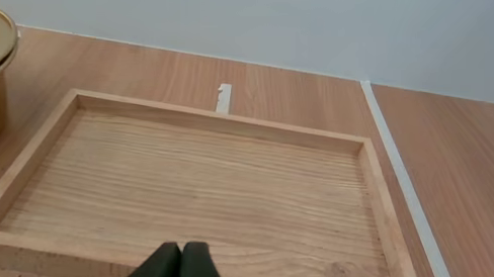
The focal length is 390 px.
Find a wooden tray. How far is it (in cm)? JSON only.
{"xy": [118, 177], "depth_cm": 28.2}
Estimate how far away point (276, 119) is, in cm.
38.3
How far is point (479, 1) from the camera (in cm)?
40.4
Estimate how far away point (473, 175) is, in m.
0.359
